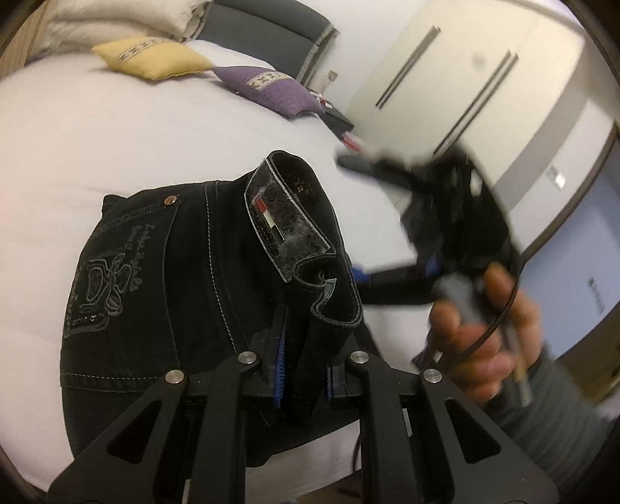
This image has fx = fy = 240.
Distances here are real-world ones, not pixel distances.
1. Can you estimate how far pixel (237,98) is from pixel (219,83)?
Looks like 19.9 centimeters.
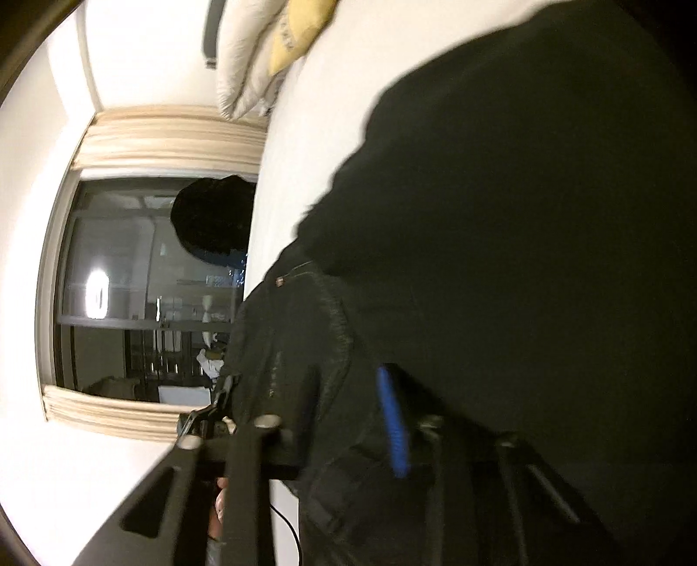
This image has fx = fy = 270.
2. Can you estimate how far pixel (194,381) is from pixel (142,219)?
Looks like 189.1 centimeters.
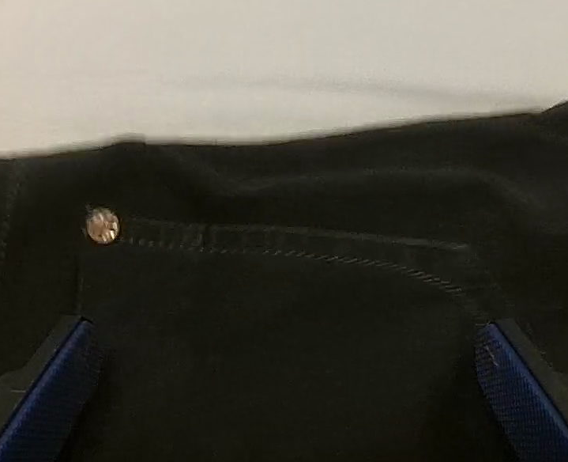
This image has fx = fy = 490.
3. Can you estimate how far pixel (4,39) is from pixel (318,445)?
Looks like 34.0 centimeters.
